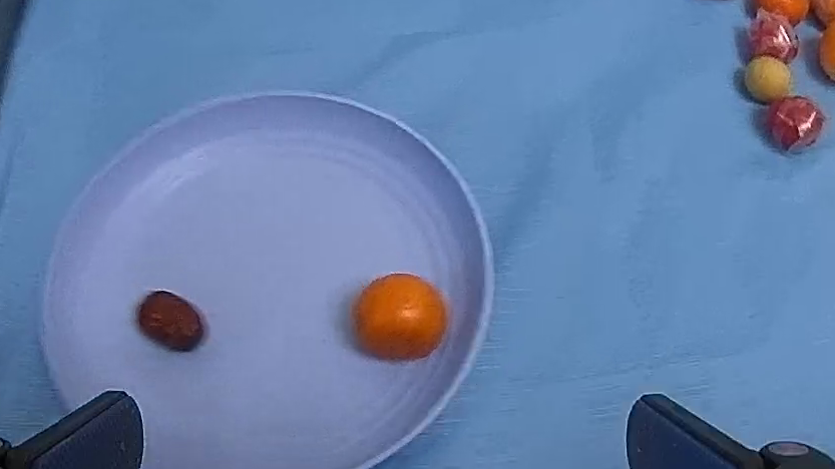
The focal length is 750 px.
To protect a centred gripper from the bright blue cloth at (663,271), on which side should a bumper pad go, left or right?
right
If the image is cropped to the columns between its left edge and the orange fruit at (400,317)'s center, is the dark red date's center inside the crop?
yes
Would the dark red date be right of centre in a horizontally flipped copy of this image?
yes
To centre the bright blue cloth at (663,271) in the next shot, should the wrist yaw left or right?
right
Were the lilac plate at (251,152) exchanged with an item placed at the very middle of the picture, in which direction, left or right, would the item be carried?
left
